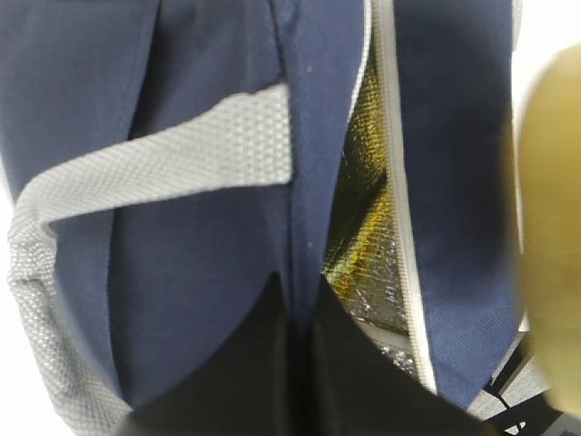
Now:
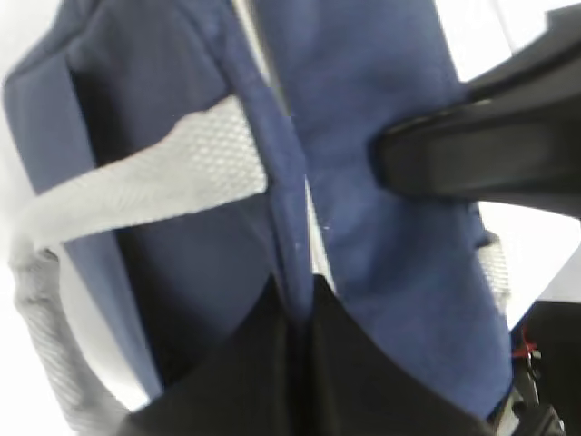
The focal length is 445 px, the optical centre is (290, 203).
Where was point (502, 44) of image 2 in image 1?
out of view
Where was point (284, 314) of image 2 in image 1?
on the gripper
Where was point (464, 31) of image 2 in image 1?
out of view
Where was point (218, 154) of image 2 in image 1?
moved
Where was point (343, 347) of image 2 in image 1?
on the gripper
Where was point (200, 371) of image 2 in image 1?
on the gripper
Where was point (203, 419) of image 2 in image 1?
on the gripper
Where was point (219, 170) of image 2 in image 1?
moved
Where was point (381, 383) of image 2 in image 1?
on the gripper
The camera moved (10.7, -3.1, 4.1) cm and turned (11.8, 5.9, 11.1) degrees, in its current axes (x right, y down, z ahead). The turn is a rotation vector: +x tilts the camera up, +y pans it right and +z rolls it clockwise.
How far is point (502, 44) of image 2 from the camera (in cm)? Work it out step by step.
In image 1: out of view, so can't triangulate
Depth by eye ≈ 61.9 cm
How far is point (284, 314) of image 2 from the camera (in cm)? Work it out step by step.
In image 1: it moves with the camera, so can't triangulate
Depth by eye ≈ 9.4 cm
